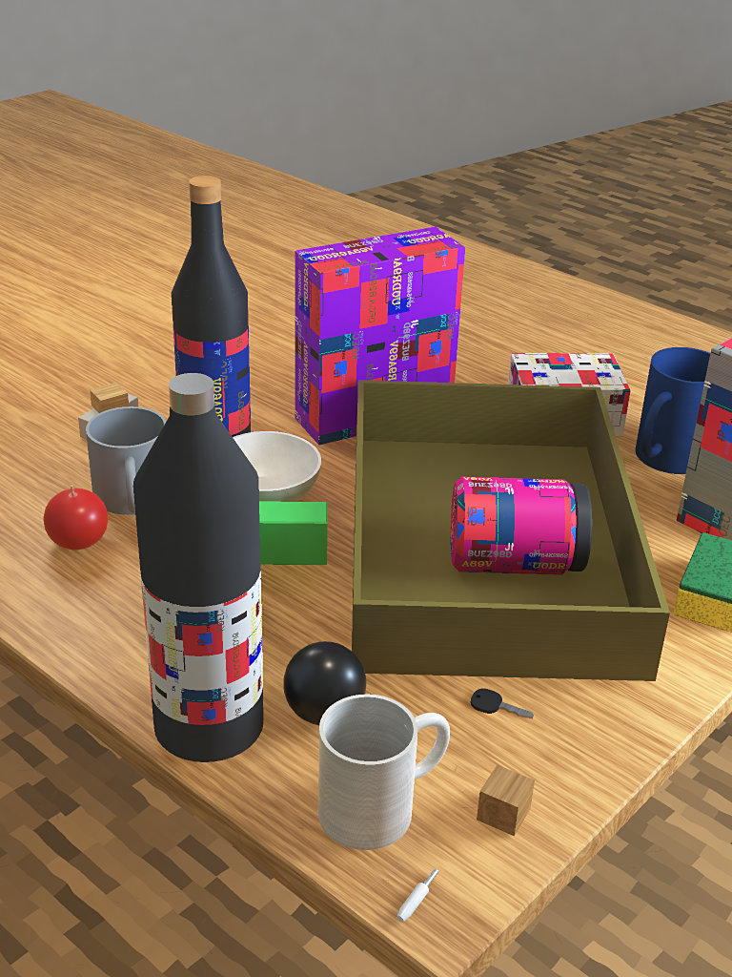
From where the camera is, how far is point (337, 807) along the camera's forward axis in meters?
0.893

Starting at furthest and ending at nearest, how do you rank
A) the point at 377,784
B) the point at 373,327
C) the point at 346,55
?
the point at 346,55, the point at 373,327, the point at 377,784

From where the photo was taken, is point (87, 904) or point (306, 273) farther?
point (87, 904)

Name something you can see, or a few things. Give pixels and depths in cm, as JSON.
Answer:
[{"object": "jar", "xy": [519, 526], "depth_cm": 112.7}, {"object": "bottle", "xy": [213, 310], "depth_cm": 122.1}]

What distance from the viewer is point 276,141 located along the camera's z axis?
4.073 m

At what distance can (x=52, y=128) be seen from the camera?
2.236 m

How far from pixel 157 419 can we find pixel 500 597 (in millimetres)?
391

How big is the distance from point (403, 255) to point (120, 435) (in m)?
0.346

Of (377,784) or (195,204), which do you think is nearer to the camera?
(377,784)

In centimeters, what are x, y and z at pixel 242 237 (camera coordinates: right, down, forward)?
(-18.2, -37.1, 184.9)

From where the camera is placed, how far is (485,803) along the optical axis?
922 millimetres

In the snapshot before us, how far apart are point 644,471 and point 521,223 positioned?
2.970 metres

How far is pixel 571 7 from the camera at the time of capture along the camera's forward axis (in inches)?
181.37

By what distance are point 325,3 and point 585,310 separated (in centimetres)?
264.4

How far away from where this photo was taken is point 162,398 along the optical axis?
1445 millimetres

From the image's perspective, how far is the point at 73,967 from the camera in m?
1.779

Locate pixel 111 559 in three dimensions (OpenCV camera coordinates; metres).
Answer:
(-0.242, 0.067, 1.188)

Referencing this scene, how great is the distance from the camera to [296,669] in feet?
3.229
